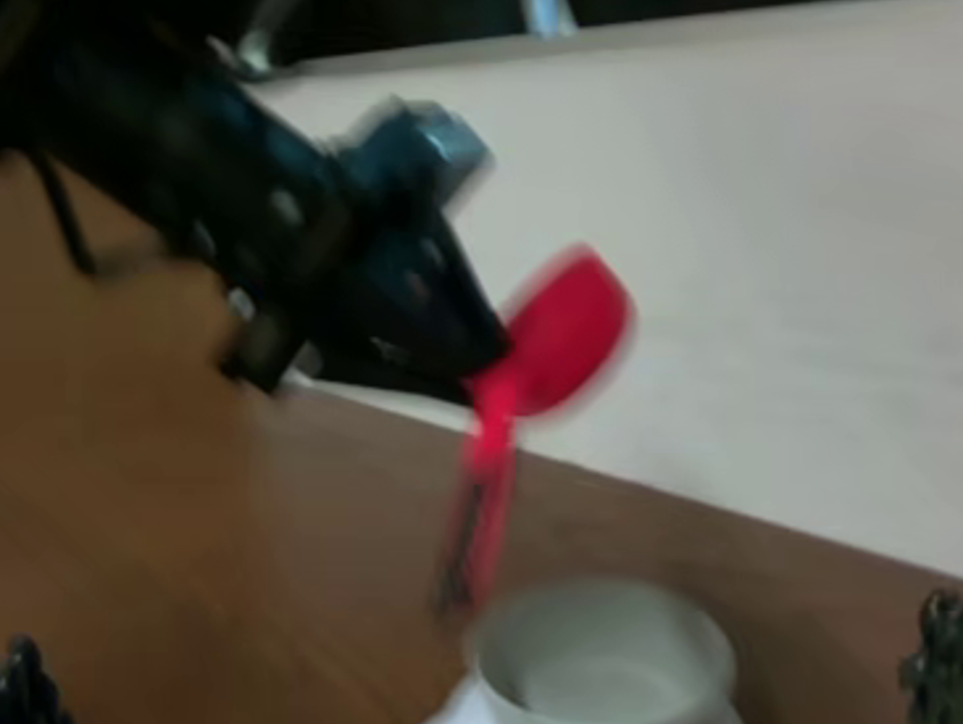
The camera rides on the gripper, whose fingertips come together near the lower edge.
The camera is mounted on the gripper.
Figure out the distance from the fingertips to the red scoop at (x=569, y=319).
About 198 mm.
